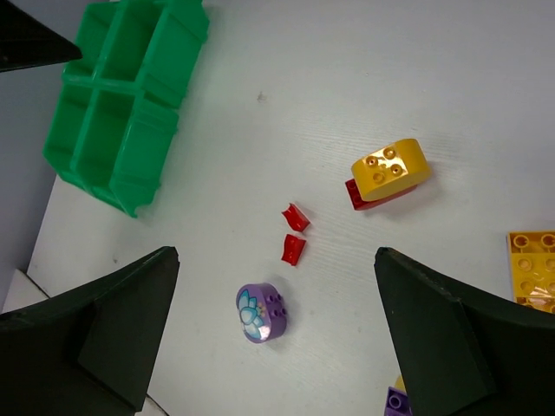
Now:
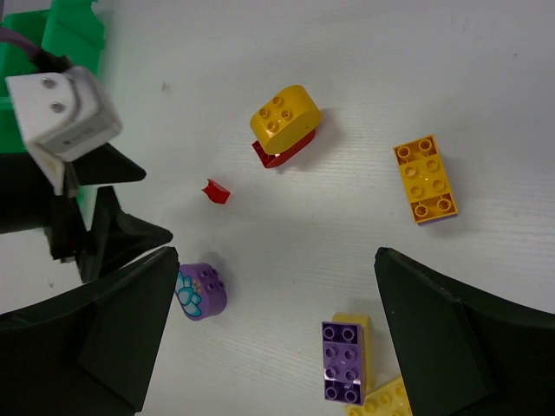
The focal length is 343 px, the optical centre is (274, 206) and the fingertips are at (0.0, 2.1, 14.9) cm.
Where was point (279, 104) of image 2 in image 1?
[390, 156]
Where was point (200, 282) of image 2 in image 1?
[265, 307]
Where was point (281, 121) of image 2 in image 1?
[389, 175]
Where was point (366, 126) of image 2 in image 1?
[475, 192]
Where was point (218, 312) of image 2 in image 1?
[275, 338]
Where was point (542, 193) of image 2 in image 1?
out of view
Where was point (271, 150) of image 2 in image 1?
[368, 197]
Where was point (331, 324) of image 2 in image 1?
[398, 393]
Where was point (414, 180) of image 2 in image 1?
[527, 274]
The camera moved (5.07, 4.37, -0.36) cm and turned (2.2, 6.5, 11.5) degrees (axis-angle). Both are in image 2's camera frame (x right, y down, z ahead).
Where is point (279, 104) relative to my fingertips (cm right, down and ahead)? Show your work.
Match in image 1: (390, 156)
Lens distortion: small
With the camera's turn undone = (390, 156) rotated by (-2.2, -6.5, -11.5) degrees = (337, 153)
Parallax in x = 337 − 279 = 58 px
Pixels from centre = 337 − 274 = 63 px
Depth = (focal length × move right − pixels from centre × move ahead) ÷ parallax = (343 × 5.07 − 63 × (-0.36)) ÷ 58 = (1739.01 − (-22.68)) ÷ 58 = 1761.69 ÷ 58 = 30.4 cm
Right of the camera = (x − centre x) × depth ÷ focal length = (279 − 274) × 30.4 ÷ 343 = 0.4 cm
Down from the camera = (y − centre y) × depth ÷ focal length = (104 − 206) × 30.4 ÷ 343 = -9.0 cm
From the fingertips = (right, down, depth) − fingertips = (0.4, -9.0, 30.4) − (0.0, 2.1, 14.9) = (0.4, -11.1, 15.5) cm
Would closing now pinch that exact spot? no
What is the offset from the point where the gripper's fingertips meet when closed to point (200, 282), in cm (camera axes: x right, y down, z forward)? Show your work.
Match in image 1: (265, 307)
Lens distortion: small
With the camera's turn undone = (265, 307) rotated by (-2.2, -6.5, -11.5) degrees = (248, 326)
Parallax in x = 248 − 200 = 48 px
Pixels from centre = 248 − 274 = -26 px
Depth = (focal length × move right − pixels from centre × move ahead) ÷ parallax = (343 × 5.07 − (-26) × (-0.36)) ÷ 48 = (1739.01 − 9.36) ÷ 48 = 1729.65 ÷ 48 = 36.0 cm
Right of the camera = (x − centre x) × depth ÷ focal length = (200 − 274) × 36.0 ÷ 343 = -7.8 cm
Down from the camera = (y − centre y) × depth ÷ focal length = (282 − 206) × 36.0 ÷ 343 = 8.0 cm
From the fingertips = (right, down, depth) − fingertips = (-7.8, 8.0, 36.0) − (0.0, 2.1, 14.9) = (-7.8, 5.9, 21.1) cm
Would closing now pinch that exact spot? no
